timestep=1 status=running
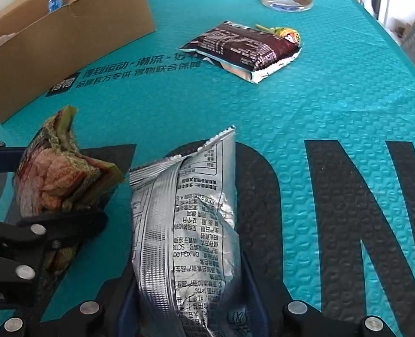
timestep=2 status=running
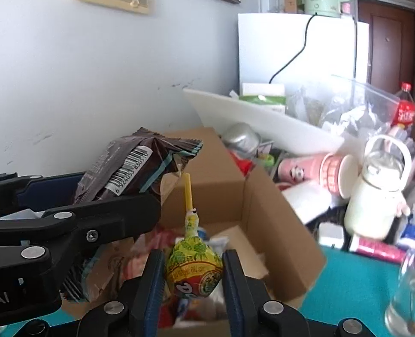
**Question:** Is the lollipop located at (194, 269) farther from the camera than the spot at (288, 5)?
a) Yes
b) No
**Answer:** b

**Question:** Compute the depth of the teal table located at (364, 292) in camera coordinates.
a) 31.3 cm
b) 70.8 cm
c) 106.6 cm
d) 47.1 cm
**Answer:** a

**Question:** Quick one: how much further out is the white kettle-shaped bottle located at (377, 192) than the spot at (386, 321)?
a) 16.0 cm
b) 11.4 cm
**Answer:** b

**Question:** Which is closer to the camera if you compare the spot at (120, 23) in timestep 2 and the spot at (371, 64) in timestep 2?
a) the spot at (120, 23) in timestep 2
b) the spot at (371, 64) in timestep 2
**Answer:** a

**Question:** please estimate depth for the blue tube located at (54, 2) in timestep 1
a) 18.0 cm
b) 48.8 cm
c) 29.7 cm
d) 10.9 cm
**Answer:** c

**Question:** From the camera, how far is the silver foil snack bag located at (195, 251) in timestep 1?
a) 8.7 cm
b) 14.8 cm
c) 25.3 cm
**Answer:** a

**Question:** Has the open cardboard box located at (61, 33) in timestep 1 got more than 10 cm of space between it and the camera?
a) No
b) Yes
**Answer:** b

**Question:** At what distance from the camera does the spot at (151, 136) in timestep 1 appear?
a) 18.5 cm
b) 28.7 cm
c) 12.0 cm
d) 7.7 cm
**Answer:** a

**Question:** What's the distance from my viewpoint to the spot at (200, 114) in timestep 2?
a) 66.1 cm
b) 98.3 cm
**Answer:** a

